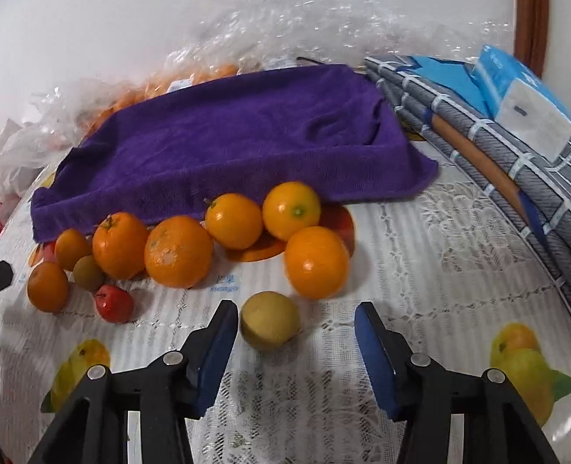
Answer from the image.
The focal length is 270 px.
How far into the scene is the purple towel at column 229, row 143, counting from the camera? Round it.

24 centimeters.

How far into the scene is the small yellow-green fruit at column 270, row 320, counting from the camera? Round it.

11 centimeters.

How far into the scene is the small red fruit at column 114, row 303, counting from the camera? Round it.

13 centimeters.

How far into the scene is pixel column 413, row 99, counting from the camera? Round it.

20 centimeters.

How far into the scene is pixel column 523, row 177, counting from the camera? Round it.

12 centimeters.

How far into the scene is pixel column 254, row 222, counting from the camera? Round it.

15 centimeters.

